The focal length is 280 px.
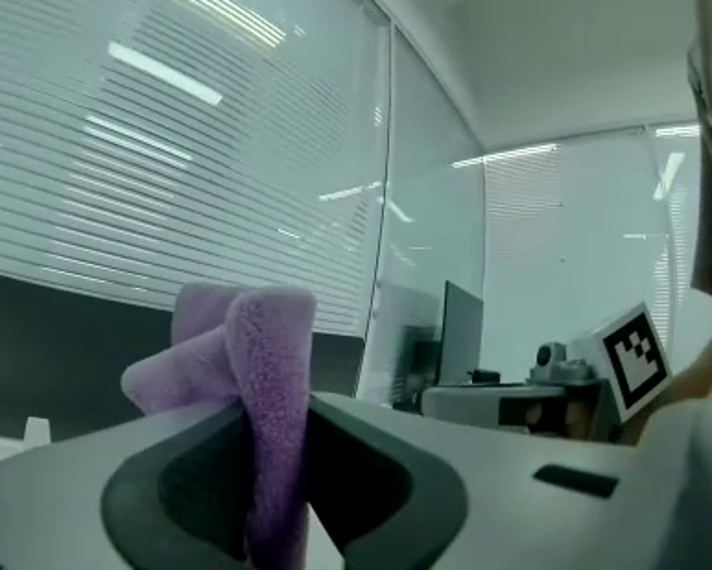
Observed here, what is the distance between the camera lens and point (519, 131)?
1.750m

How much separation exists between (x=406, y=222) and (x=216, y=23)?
0.828 metres

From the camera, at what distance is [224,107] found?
44.1 centimetres

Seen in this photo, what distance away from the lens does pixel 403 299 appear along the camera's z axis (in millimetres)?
994

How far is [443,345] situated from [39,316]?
0.950m

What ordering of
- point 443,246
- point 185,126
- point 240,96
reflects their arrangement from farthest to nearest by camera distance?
point 443,246, point 240,96, point 185,126

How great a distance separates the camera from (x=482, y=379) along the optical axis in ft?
2.936

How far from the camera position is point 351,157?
0.755 m

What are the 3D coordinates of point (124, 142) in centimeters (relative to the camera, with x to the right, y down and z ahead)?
(-35.4, -22.7, 30.5)

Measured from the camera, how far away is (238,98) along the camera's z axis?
0.465 m

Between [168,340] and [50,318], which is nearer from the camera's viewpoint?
[50,318]

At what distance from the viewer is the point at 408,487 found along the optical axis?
61 millimetres

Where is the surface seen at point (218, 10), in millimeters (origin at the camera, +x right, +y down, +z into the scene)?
(-261, -615, 397)

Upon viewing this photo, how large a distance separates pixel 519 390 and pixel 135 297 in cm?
47.8

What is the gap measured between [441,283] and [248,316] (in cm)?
127.0

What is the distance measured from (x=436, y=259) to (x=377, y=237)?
457 mm

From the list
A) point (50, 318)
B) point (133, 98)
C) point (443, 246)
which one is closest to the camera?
point (50, 318)

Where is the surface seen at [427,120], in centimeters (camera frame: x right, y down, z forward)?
(35.8, -73.8, 119.0)

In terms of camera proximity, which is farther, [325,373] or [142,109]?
[325,373]

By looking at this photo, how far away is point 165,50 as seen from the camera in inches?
12.91

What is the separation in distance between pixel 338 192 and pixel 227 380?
676mm

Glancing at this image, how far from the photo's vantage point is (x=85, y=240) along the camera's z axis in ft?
0.911
